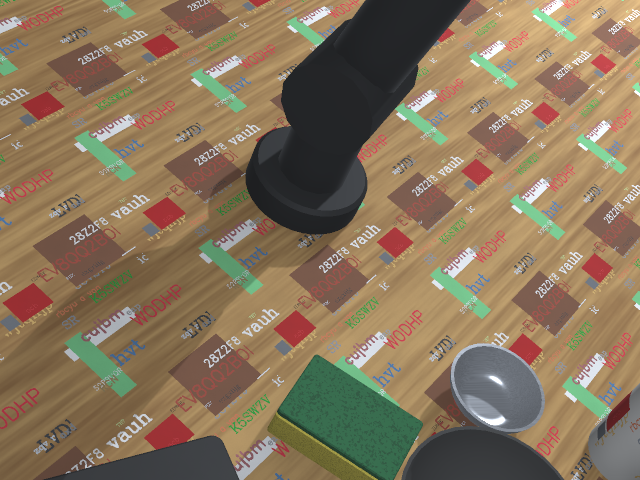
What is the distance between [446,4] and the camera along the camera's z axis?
0.831m

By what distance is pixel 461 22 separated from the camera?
132.6 cm

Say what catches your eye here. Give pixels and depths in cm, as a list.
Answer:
- bowl (496, 388): 97.2 cm

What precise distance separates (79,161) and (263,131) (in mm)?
196

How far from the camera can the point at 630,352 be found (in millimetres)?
1061

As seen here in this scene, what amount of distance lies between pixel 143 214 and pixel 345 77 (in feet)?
0.746

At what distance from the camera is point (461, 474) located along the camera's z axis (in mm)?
893

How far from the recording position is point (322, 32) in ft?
4.017

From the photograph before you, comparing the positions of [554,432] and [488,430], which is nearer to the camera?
[488,430]

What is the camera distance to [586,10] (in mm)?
1437

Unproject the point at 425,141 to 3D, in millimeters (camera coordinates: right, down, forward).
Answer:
(113, -106, 1162)

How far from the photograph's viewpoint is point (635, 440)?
2.969ft

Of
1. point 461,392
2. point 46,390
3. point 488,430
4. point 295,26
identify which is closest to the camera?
point 46,390

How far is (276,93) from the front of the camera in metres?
1.134

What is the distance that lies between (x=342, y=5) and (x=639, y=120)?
15.28 inches

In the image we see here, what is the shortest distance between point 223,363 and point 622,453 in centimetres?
34.8

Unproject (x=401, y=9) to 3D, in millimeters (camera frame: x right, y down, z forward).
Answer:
(64, -180, 843)

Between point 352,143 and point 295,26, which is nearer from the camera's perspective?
point 352,143
